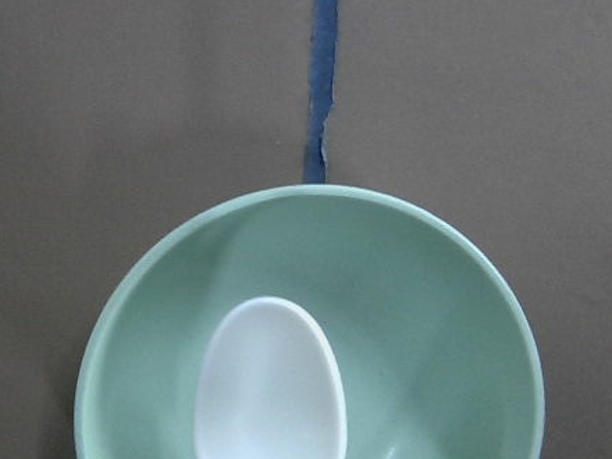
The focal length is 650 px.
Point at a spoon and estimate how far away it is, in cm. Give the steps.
Position in the image: (270, 411)
Edges: (195, 447), (345, 447)
Apparent span = 345 − 195 = 150 px
Physical span ≈ 3.8 cm
Depth = focal length × physical span / apparent span = 650 × 3.8 / 150 = 16.5 cm
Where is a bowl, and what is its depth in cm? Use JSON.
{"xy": [441, 347], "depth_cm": 21.8}
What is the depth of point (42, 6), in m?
0.228
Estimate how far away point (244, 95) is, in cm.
23.3
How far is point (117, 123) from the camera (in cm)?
23.2
